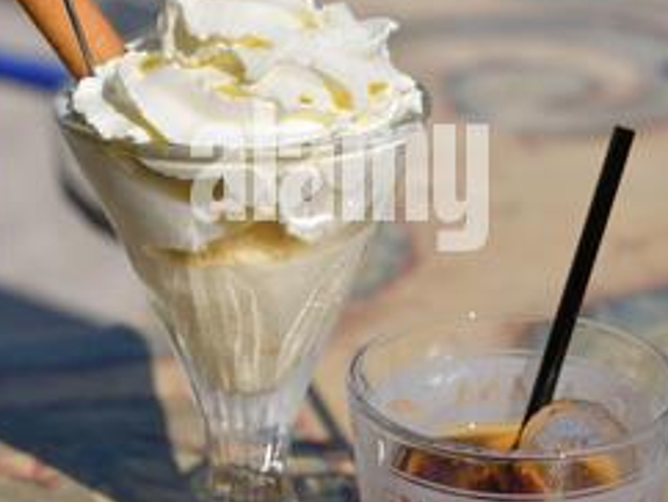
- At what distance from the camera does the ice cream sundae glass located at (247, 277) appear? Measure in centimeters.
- 70.0 centimeters
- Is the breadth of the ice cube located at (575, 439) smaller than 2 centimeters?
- no
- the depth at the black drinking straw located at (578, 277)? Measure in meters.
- 0.696 meters
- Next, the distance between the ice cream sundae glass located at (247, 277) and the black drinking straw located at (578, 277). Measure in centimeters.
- 8.6 centimeters
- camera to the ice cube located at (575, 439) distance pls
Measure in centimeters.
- 71.2 centimeters
